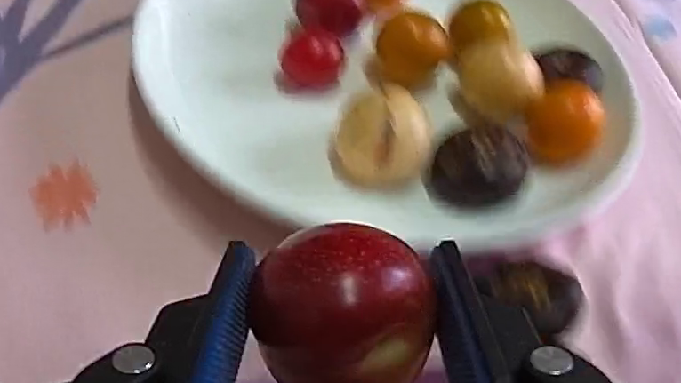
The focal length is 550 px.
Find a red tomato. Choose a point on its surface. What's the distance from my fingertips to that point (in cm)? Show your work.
Where the fingertips would meet: at (338, 265), depth ≈ 13.1 cm
Red tomato: at (311, 60), depth ≈ 25.2 cm
Ahead = object depth - fingertip depth = 25.2 - 13.1 = 12.1 cm
Right of the fingertips ≈ -1.3 cm
Down from the fingertips ≈ -6.3 cm
Distance = sqrt(ahead^2 + right^2 + down^2) = sqrt(12.1^2 + (-1.3)^2 + (-6.3)^2) = 13.7 cm
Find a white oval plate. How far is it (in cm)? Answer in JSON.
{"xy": [217, 16], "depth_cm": 28.9}
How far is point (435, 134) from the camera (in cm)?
25.6
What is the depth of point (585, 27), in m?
0.303
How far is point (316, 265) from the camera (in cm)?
10.3
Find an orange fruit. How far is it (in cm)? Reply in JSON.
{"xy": [568, 116], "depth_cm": 23.0}
